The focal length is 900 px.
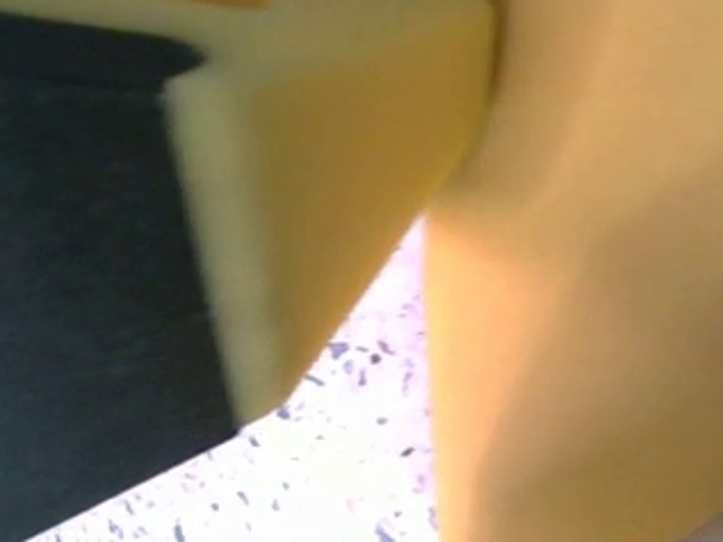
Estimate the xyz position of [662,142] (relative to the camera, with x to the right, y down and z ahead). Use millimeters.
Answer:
(25, -11, 74)

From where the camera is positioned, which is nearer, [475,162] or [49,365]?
[49,365]

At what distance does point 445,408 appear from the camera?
0.332 feet

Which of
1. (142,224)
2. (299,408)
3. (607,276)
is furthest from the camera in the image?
(299,408)

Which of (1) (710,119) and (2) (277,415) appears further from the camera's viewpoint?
(2) (277,415)

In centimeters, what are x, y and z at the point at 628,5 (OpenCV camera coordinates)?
(2.2, -2.1, 7.3)

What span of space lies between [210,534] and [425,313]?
7.3cm

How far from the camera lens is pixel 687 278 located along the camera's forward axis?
0.075 meters

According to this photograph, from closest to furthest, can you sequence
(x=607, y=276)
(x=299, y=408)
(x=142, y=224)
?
(x=142, y=224)
(x=607, y=276)
(x=299, y=408)

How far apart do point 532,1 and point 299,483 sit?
7.7cm

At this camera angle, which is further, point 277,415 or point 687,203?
point 277,415

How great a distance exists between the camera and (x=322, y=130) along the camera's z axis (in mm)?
60

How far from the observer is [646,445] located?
8.2 cm

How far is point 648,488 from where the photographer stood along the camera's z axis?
83 millimetres

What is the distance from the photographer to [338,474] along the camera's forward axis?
0.122 metres

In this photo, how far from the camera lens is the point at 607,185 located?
0.078 metres

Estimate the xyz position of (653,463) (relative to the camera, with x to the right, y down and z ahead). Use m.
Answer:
(0.027, 0.018, 0.082)

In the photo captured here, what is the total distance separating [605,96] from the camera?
7.6cm

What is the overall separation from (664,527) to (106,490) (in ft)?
0.168

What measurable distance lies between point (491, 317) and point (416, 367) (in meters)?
0.016

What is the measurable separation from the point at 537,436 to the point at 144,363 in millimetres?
45

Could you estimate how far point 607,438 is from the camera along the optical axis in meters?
0.085

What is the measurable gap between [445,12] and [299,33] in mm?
17
